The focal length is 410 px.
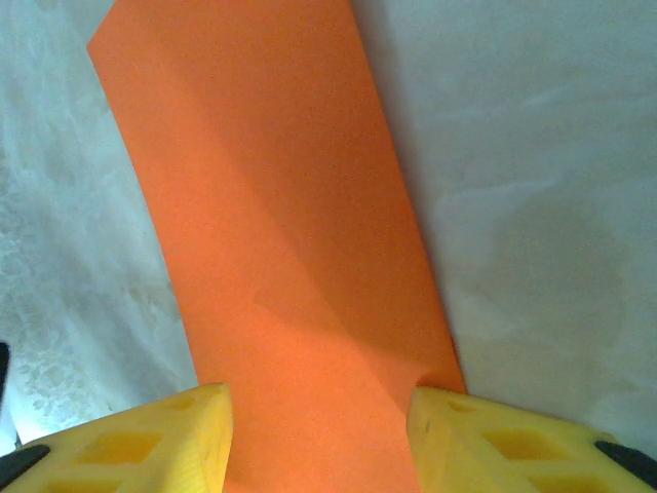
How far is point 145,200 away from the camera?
0.468 feet

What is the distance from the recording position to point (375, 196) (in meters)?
0.083

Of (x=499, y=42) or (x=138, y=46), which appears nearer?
(x=499, y=42)

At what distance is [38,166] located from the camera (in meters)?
0.201

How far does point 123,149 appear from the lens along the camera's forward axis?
142 mm

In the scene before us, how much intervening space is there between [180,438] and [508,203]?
0.067m

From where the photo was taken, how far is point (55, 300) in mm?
247

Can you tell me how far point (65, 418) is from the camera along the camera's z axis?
1.066 ft

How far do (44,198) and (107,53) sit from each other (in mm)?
115

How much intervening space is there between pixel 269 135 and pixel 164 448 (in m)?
0.068

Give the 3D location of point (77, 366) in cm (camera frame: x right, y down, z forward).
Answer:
(-16.3, 7.5, 25.9)

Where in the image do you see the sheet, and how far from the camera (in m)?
[277,226], 0.103 m

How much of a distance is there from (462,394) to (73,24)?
16.9 centimetres

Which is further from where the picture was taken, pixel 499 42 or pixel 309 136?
pixel 309 136

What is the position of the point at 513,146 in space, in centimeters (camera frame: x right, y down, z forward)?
(3.0, -1.7, 6.5)

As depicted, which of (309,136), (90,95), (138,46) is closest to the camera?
(309,136)

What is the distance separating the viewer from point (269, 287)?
0.367 ft

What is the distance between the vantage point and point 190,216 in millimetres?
127
